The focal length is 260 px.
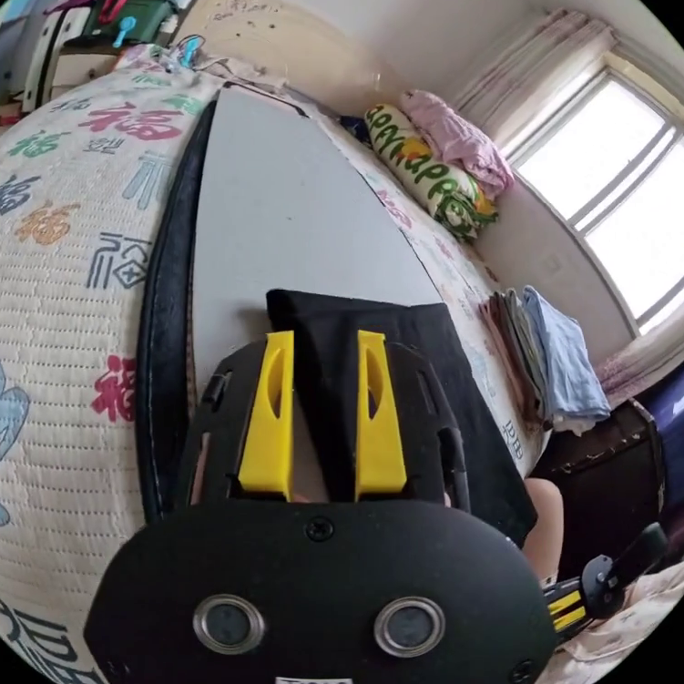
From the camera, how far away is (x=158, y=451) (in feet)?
0.505

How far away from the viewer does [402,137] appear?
4.650ft

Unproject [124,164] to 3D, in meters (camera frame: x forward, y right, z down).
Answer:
(0.250, -0.345, -0.282)

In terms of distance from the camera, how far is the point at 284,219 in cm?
38.6

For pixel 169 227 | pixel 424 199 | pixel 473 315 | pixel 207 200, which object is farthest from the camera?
pixel 424 199

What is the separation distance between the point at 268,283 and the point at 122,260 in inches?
6.85

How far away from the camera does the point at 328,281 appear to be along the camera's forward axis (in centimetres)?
36.7

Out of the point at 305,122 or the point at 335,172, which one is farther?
the point at 305,122

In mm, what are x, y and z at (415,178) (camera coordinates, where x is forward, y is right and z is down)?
(1345, 469, -996)

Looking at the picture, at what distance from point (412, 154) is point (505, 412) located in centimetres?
158.9

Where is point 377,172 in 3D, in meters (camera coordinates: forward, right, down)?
(1.208, 0.207, -0.918)

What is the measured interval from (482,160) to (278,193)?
151.7 cm

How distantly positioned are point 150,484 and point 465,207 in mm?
1876

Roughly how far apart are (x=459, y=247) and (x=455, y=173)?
456mm

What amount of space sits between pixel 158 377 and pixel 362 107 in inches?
105.54

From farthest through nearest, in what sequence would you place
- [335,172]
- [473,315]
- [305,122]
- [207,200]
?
[305,122] → [473,315] → [335,172] → [207,200]

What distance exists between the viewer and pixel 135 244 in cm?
21.8

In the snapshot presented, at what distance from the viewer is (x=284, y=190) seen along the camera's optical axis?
439mm

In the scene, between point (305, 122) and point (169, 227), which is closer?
point (169, 227)

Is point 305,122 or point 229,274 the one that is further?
point 305,122

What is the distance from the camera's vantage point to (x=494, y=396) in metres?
0.589

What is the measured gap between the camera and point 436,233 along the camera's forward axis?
118.1cm

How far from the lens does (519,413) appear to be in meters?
0.658
